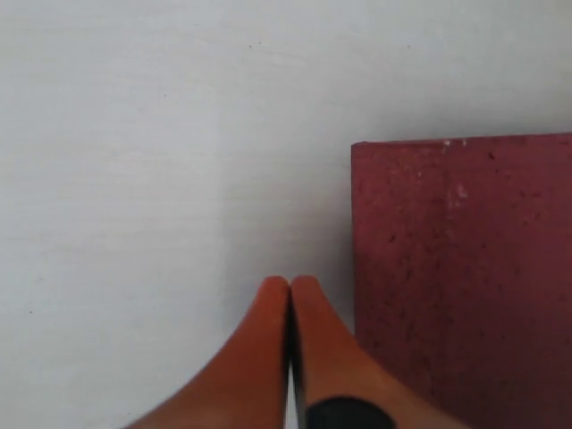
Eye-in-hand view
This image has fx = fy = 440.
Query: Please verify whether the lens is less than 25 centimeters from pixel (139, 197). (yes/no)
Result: Yes
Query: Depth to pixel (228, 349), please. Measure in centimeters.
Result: 8 centimeters
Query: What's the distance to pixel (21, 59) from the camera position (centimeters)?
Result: 16 centimeters
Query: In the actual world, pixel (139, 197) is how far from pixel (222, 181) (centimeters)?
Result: 3 centimeters
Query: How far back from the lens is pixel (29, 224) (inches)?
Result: 7 inches
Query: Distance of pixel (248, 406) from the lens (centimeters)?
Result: 6 centimeters
